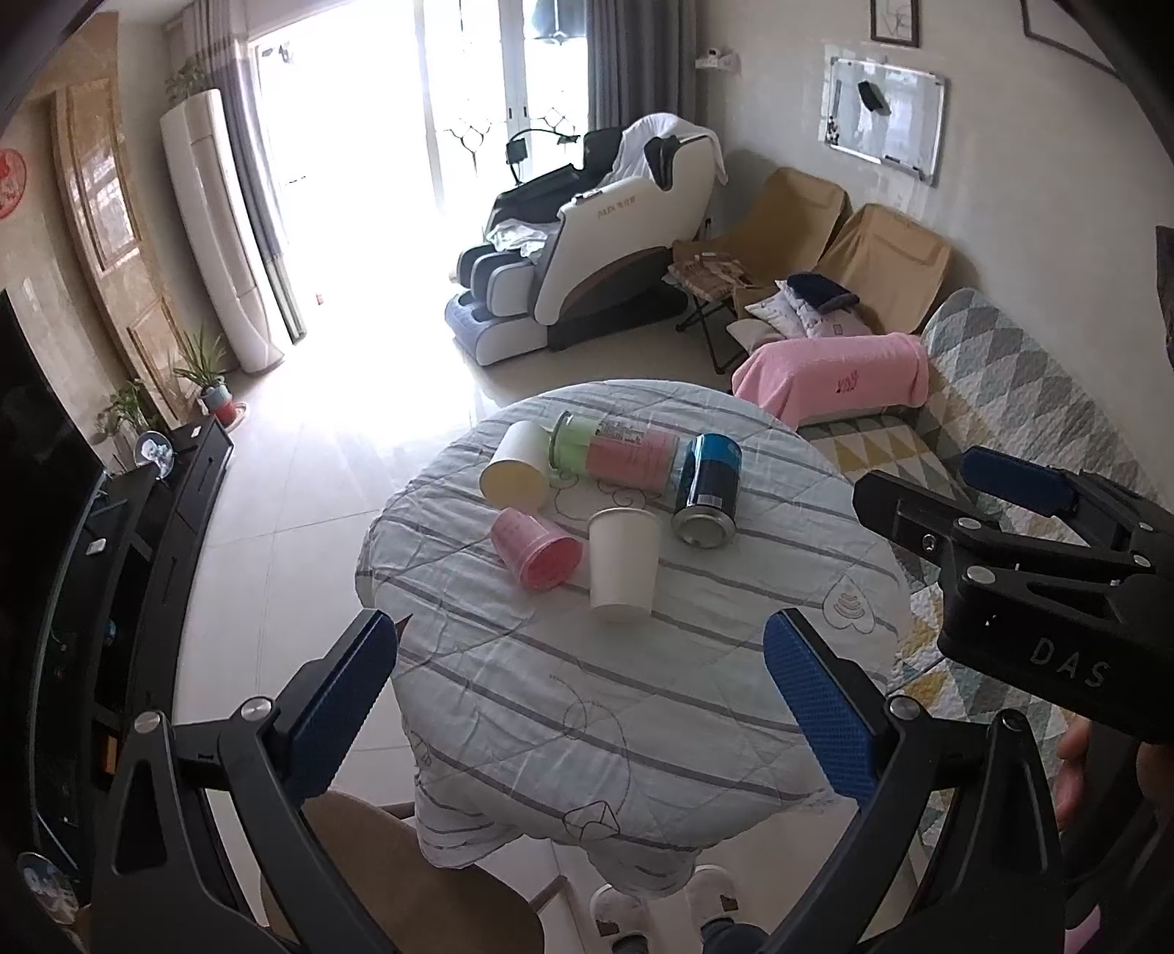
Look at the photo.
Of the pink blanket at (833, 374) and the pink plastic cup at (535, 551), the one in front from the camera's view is the pink plastic cup.
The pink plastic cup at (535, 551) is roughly 5.2 centimeters across.
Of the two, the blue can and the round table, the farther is the blue can.
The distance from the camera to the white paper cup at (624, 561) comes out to 37.4 centimeters.
